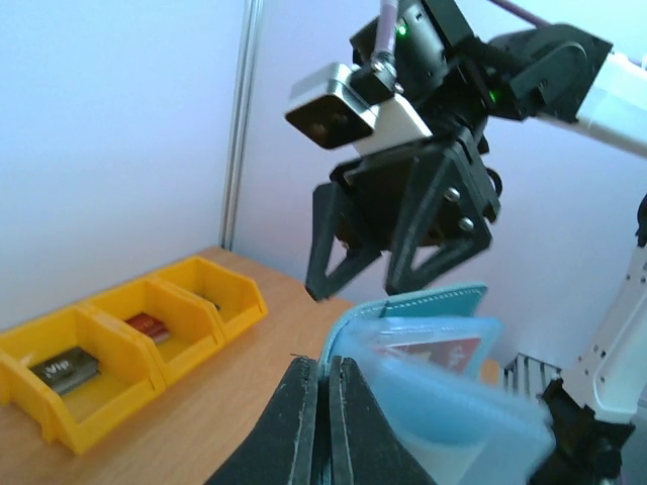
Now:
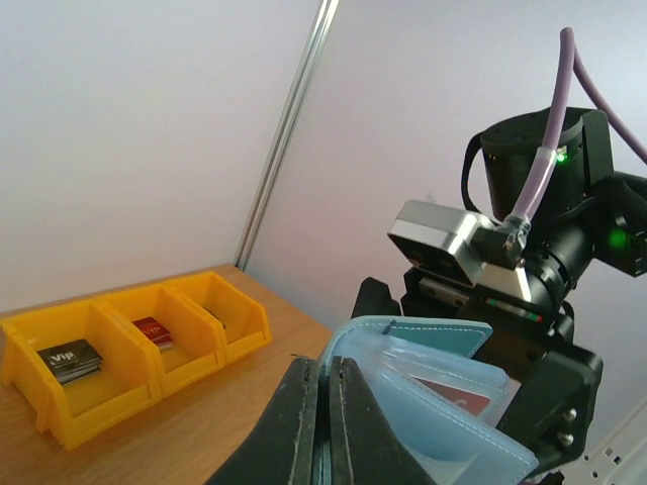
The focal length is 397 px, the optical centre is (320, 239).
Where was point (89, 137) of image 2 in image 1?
[33, 140]
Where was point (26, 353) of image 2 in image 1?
[17, 371]
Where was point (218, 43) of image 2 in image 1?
[150, 15]
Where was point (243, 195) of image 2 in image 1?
[213, 173]
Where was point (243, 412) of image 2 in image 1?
[251, 386]
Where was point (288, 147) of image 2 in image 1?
[249, 115]
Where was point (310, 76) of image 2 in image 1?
[257, 35]
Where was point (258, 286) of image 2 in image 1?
[247, 262]
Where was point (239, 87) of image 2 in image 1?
[183, 60]
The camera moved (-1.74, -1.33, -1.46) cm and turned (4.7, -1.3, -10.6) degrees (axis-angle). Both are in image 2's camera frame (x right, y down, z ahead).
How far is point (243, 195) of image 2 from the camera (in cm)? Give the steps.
Same point in image 1: (213, 173)
Lens distortion: small
Corrected for the turn = (213, 173) rotated by (-4.7, 1.3, 10.6) degrees = (234, 189)
Parallax in x = 234 − 243 = -9 px, too small to triangulate
Estimated depth ≈ 94.6 cm
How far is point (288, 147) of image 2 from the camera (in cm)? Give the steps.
Same point in image 1: (249, 115)
Lens distortion: small
Corrected for the turn = (249, 115) rotated by (-4.7, 1.3, 10.6) degrees = (280, 140)
Parallax in x = 280 − 288 = -8 px, too small to triangulate
Estimated depth ≈ 95.2 cm
